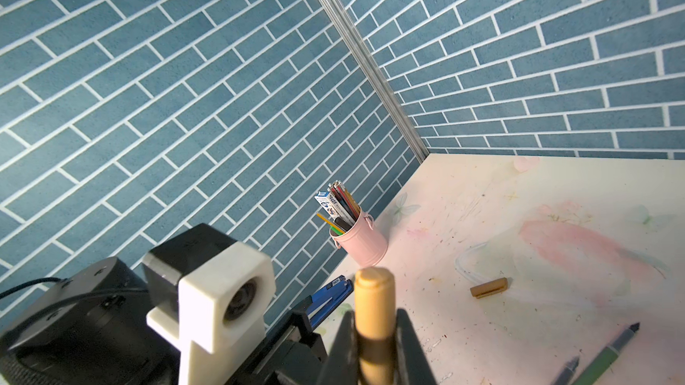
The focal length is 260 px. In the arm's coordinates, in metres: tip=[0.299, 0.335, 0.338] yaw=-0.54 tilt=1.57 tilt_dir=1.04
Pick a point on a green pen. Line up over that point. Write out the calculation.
Green pen: at (606, 358)
Spot straight below the gripper: below the image
Offset right in the image ≈ 0.096 m
Offset up in the image ≈ 0.106 m
Image right, in the arm's axes = (cos(yaw), sin(yaw)) = (cos(-0.54), sin(-0.54)) = (0.858, -0.514)
Image up, in the arm's axes = (-sin(yaw), cos(yaw)) = (0.514, 0.858)
Move = offset right · image right + offset up · image up = 0.096 · (0.858, -0.514) + 0.106 · (0.514, 0.858) = (0.137, 0.042) m
Target = tip + move = (0.299, 0.335) + (0.137, 0.042) = (0.436, 0.377) m
Distance to move = √(0.137² + 0.042²) = 0.143 m
Lined up already (within 0.02 m)? 0.143 ≥ 0.02, so no
